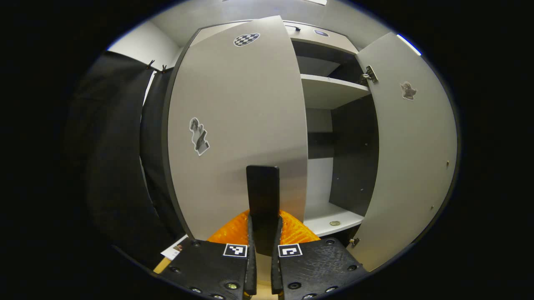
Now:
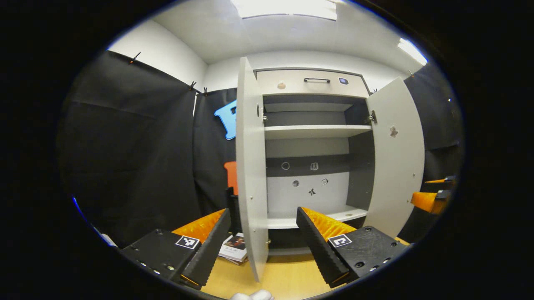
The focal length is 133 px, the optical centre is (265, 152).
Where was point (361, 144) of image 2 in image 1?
[348, 120]
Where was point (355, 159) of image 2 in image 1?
[342, 140]
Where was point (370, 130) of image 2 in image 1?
[368, 93]
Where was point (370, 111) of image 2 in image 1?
[364, 67]
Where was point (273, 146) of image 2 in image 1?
hidden
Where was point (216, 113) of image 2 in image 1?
hidden
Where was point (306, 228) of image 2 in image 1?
on the gripper
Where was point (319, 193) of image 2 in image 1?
hidden
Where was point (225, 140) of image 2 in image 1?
hidden
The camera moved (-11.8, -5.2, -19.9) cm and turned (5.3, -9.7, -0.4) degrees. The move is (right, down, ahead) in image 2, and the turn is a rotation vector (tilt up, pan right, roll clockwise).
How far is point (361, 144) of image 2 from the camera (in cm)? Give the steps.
In image 1: (348, 120)
Lens distortion: too large to triangulate
Depth by eye ≈ 50.7 cm
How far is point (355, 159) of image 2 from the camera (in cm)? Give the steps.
In image 1: (342, 140)
Lens distortion: too large to triangulate
Depth by eye ≈ 56.8 cm
